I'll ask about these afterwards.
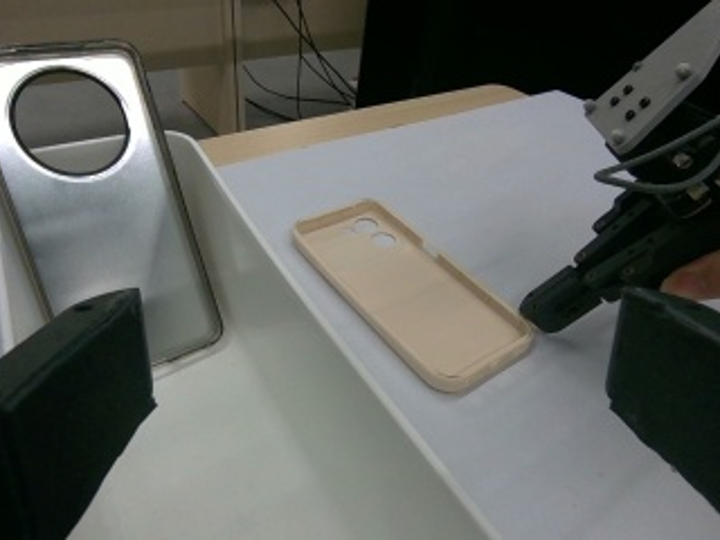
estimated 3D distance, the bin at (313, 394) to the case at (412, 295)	144 mm
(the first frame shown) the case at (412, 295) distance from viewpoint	320 mm
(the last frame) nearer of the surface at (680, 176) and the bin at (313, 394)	the bin at (313, 394)
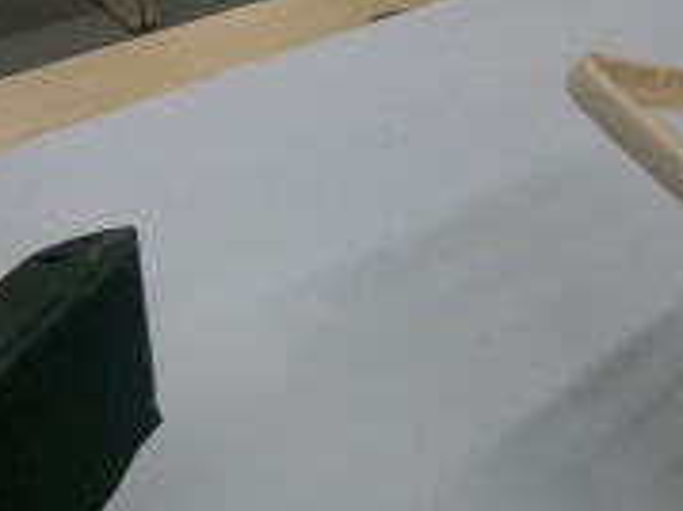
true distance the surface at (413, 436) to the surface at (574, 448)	54 mm
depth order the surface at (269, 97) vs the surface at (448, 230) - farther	the surface at (269, 97)
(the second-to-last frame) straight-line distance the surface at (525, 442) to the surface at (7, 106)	290 mm
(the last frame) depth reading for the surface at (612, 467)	272 mm
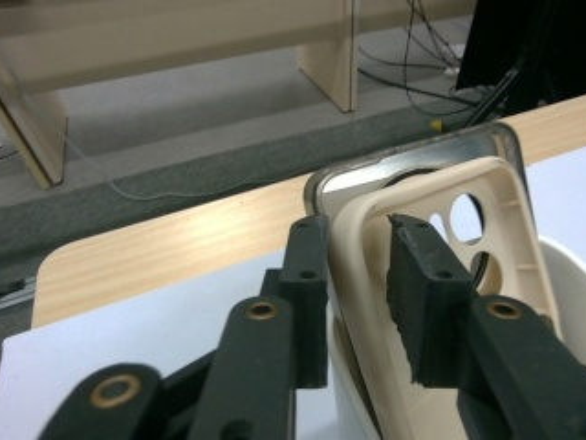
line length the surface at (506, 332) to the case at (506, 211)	77 mm
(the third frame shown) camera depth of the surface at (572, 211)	284 mm
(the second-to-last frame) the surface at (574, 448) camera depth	276 mm
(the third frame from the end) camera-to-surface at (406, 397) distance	258 mm
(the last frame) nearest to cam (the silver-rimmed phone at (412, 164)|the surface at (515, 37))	the silver-rimmed phone at (412, 164)
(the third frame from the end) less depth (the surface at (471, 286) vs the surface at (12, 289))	the surface at (12, 289)
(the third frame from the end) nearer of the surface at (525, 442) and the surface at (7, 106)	the surface at (7, 106)
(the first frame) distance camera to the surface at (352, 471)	178 mm
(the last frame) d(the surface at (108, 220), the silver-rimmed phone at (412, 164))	1403 mm
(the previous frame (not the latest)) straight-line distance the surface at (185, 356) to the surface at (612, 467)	154 mm
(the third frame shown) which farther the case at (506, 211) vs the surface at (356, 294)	the case at (506, 211)
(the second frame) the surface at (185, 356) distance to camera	307 mm
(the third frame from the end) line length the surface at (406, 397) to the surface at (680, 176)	165 mm
